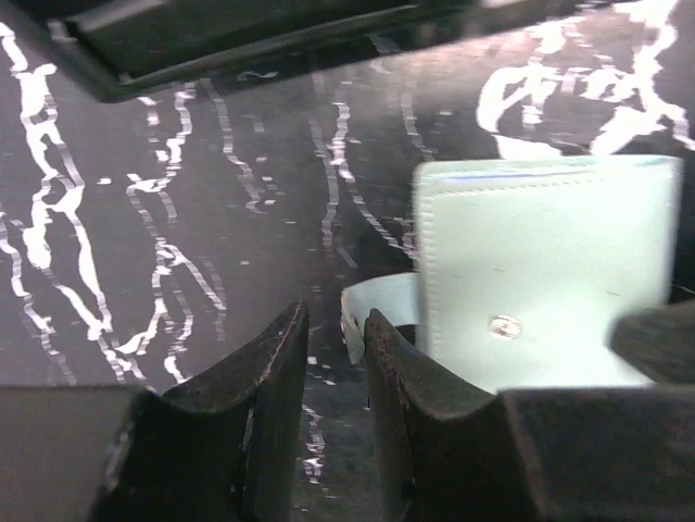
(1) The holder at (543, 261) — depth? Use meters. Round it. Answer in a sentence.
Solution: The holder at (543, 261) lies at roughly 0.14m from the camera.
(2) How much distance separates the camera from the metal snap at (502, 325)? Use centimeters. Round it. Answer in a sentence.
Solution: Looking through the camera, the metal snap at (502, 325) is about 15cm away.
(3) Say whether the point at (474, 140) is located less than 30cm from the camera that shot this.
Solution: Yes.
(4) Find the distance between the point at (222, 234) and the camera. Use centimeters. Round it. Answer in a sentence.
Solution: Relative to the camera, the point at (222, 234) sits at a depth of 18cm.
